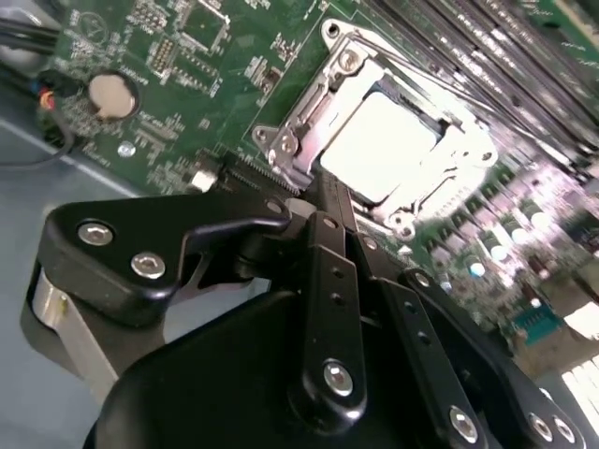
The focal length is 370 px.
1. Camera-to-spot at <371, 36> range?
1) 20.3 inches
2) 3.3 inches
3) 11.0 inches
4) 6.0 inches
4) 6.0 inches
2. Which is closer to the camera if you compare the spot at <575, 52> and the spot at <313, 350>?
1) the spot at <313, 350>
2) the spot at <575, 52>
1) the spot at <313, 350>
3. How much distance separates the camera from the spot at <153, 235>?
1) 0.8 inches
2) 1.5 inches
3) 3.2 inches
3) 3.2 inches
